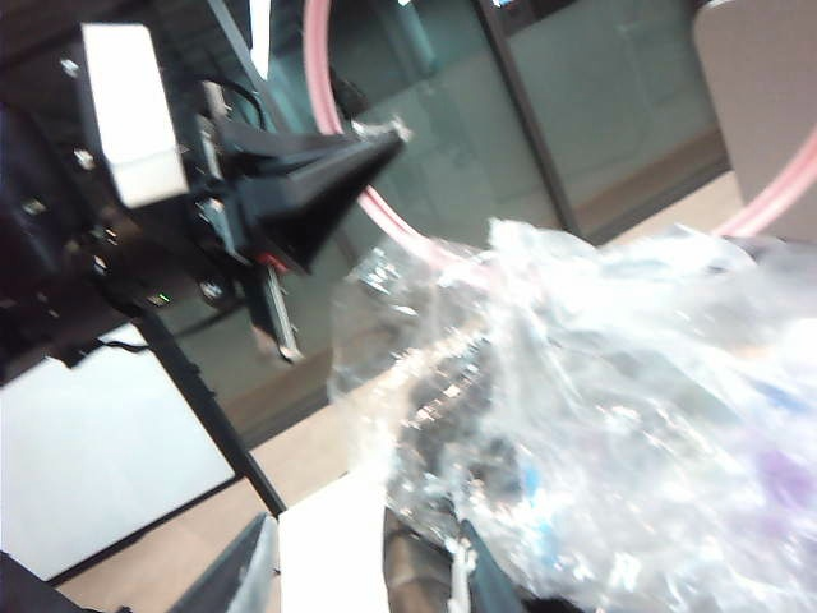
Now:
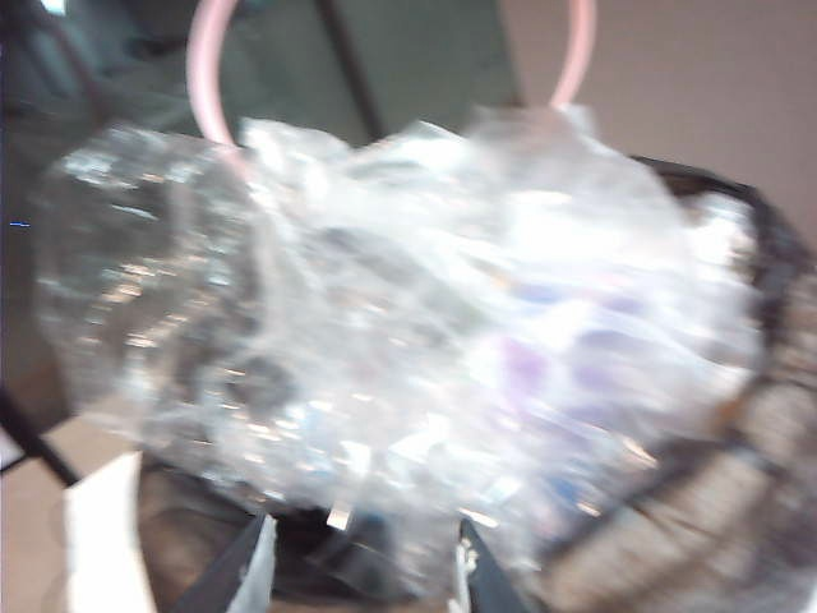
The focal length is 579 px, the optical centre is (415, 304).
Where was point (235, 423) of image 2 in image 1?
[477, 501]
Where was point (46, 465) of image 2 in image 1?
[251, 487]
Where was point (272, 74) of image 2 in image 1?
[450, 127]
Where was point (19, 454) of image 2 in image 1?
[231, 475]
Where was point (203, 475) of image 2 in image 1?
[446, 546]
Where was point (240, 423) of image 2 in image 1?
[482, 502]
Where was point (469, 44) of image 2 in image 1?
[650, 81]
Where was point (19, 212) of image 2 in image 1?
hidden
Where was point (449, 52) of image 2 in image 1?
[628, 91]
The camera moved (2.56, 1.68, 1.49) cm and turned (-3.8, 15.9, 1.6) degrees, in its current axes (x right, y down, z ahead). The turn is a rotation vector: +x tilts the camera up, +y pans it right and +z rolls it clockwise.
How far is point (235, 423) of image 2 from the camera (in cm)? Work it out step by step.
Same point in image 1: (477, 501)
Lens distortion: small
Without the rotation = (477, 501) rotated by (3.8, -15.9, -1.6) degrees = (320, 461)
Shift in x = 320 − 235 = 85 px
Pixels from centre = 320 − 415 = -95 px
Depth = (focal length × move right − pixels from centre × move ahead) ÷ shift = (579 × 2.56 − (-95) × 1.49) ÷ 85 = (1482.24 − (-141.55)) ÷ 85 = 1623.79 ÷ 85 = 19.1 cm
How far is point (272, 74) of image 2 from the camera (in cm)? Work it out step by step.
Same point in image 1: (450, 127)
Lens distortion: small
Without the rotation = (450, 127) rotated by (3.8, -15.9, -1.6) degrees = (280, 80)
Shift in x = 280 − 272 = 8 px, too small to triangulate
Estimated depth ≈ 274.0 cm
